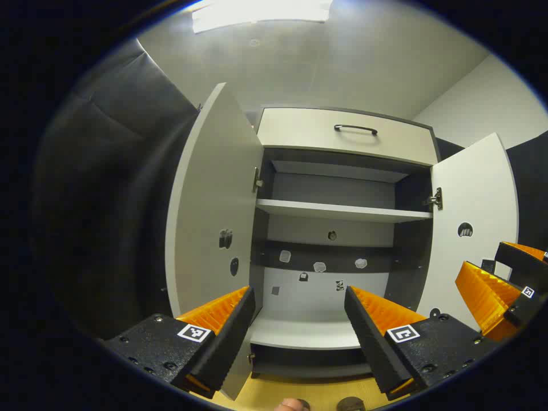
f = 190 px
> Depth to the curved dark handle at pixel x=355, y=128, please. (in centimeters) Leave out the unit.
38.8
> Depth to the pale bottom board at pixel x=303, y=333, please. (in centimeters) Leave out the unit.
44.9
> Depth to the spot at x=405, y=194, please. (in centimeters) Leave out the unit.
49.4
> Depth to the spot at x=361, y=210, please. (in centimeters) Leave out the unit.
35.7
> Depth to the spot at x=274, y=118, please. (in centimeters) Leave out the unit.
43.2
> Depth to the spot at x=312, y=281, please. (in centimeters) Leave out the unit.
58.2
